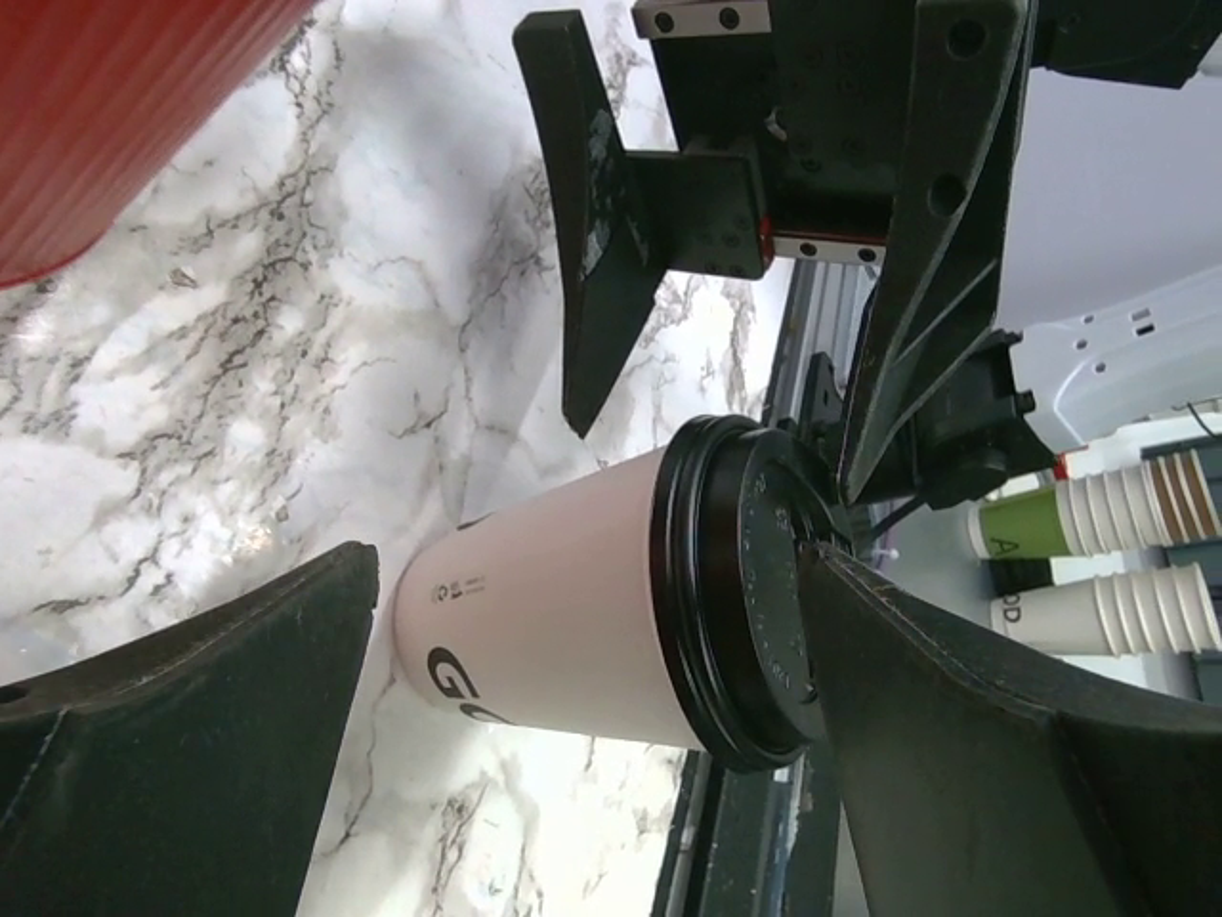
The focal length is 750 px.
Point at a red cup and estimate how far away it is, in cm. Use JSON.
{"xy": [107, 81], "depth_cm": 11.4}
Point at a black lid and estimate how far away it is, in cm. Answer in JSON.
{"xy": [736, 505], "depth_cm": 16.6}
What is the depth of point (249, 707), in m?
0.098
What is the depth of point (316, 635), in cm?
12.0
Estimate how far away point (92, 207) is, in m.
0.153
